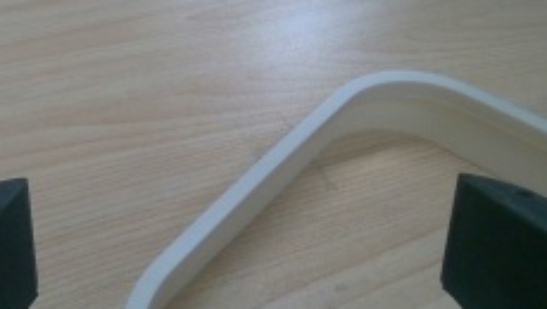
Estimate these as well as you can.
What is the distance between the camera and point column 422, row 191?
Around 219 millimetres.
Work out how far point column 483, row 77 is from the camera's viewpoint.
Around 276 millimetres.
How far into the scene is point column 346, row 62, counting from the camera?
Around 270 millimetres.
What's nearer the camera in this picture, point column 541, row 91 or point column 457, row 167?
Point column 457, row 167.
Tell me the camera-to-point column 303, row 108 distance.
Around 243 millimetres.
